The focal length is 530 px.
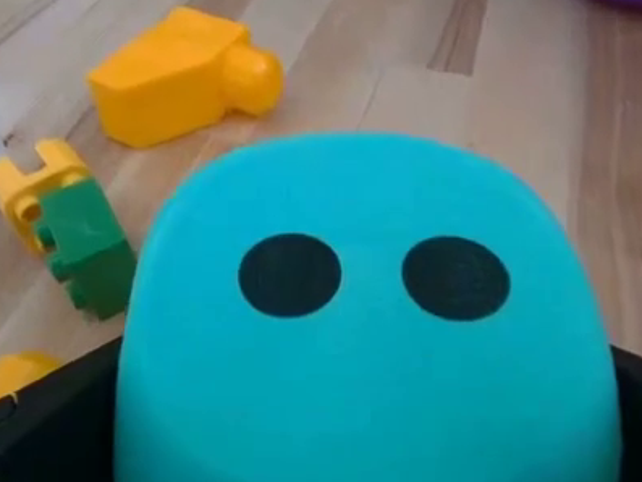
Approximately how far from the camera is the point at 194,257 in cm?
7.7

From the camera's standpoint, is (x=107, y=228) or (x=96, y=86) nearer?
(x=107, y=228)

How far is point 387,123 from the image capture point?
238 mm

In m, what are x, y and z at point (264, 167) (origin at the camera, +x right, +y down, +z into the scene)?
(-0.010, -0.012, 0.088)

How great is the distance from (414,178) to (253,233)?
2.8cm

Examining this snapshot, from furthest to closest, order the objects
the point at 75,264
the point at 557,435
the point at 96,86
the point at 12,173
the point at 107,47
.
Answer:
the point at 107,47 → the point at 96,86 → the point at 12,173 → the point at 75,264 → the point at 557,435

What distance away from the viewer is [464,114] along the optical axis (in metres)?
0.244

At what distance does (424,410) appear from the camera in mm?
65

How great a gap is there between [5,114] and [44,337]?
0.429 feet

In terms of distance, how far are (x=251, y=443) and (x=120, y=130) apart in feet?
0.620

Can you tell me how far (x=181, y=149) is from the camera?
227mm

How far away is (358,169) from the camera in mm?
87

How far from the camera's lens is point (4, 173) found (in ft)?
0.571

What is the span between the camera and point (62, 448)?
0.067 m

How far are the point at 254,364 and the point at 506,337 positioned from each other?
0.112 feet

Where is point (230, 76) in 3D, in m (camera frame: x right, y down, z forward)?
(-0.039, -0.069, 0.224)

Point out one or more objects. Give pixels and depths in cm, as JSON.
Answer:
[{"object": "turquoise die", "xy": [361, 290], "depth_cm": 7.4}]
